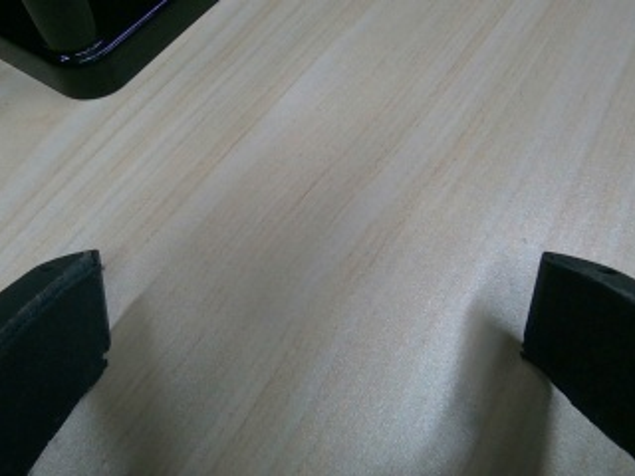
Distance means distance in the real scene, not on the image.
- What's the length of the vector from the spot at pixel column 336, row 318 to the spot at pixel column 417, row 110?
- The 3D distance between the spot at pixel column 336, row 318 and the spot at pixel column 417, row 110 comes to 71 millimeters.
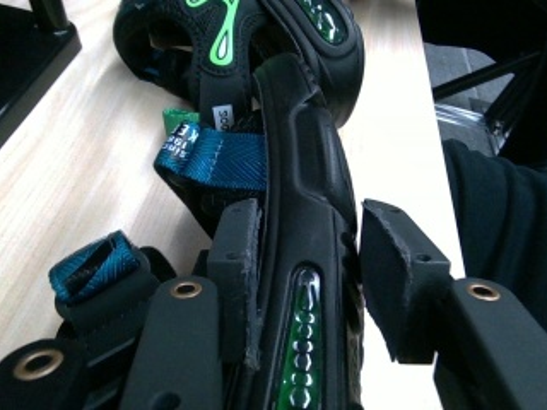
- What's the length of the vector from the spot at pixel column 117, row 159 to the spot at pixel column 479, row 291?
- The 3D distance between the spot at pixel column 117, row 159 and the spot at pixel column 479, row 291 comes to 173 millimeters.
